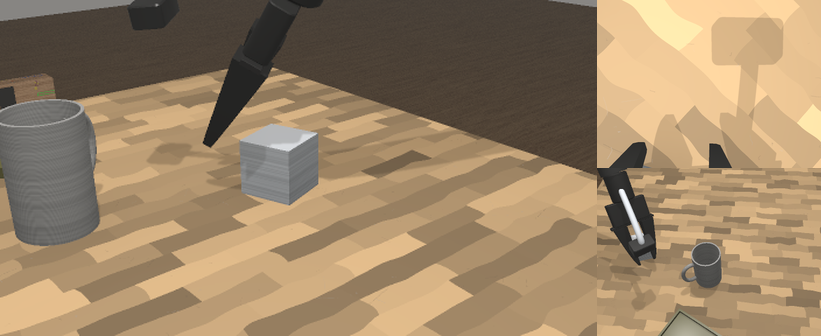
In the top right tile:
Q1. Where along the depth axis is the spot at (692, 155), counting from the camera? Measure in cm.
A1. About 16.5 centimetres.

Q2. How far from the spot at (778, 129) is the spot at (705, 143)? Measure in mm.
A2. About 68 millimetres.

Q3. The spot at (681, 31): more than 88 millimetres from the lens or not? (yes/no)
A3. Yes.

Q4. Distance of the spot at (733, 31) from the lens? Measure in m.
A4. About 0.158 metres.

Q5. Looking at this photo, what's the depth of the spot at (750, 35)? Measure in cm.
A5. About 16.1 centimetres.

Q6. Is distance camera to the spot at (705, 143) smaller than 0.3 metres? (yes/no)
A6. Yes.

